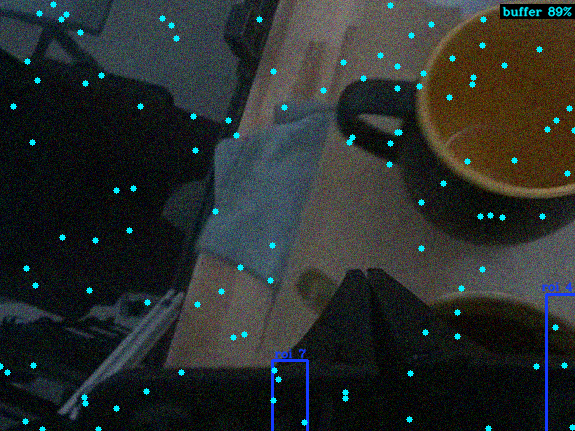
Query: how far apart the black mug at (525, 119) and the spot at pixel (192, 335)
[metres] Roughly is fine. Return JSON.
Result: {"result_m": 0.37}
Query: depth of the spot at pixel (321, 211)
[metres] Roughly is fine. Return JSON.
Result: {"result_m": 0.27}
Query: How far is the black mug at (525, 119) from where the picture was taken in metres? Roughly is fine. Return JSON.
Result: {"result_m": 0.20}
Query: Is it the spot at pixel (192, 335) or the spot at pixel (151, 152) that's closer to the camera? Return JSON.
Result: {"result": "spot at pixel (192, 335)"}
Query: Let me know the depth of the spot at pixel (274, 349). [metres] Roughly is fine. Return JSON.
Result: {"result_m": 0.39}
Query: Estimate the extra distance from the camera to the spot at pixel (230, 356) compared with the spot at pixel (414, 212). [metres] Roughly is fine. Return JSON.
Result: {"result_m": 0.15}
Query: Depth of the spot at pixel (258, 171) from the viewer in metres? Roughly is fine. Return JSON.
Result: {"result_m": 0.42}
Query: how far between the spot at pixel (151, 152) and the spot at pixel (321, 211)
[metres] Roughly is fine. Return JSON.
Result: {"result_m": 0.64}
